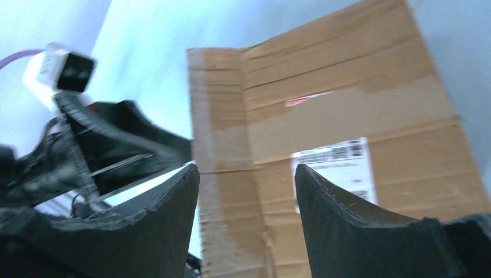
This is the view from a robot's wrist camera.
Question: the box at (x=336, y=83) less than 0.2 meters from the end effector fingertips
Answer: Yes

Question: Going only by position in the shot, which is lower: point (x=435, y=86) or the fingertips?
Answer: The fingertips

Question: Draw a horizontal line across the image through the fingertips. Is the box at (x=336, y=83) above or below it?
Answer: Above

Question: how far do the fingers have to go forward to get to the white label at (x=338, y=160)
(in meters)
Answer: 0.059 meters

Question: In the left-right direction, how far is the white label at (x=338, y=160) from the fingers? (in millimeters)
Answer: 91 millimeters to the right

